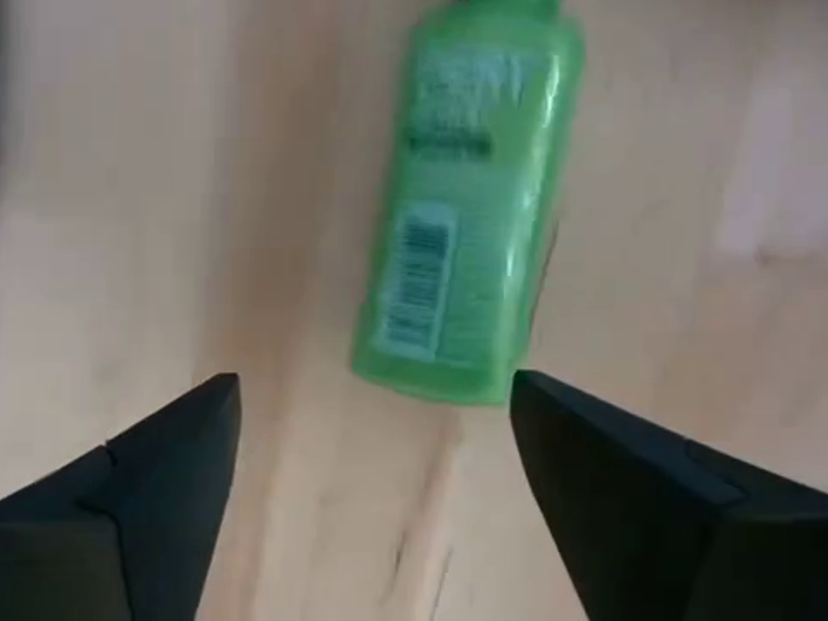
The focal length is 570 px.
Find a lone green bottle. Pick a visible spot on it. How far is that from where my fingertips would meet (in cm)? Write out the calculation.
Where the fingertips would meet: pixel (389, 405), depth ≈ 10.9 cm
Lone green bottle: pixel (471, 192), depth ≈ 11.2 cm
Forward = object depth - fingertip depth = 11.2 - 10.9 = 0.3 cm
Right of the fingertips ≈ 1.7 cm
Down from the fingertips ≈ -4.2 cm
Straight-line distance = √(forward² + right² + down²) = √(0.3² + 1.7² + (-4.2)²) = 4.5 cm
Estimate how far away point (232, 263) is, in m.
0.143
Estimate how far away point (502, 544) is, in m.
0.143
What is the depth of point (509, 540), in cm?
14.3
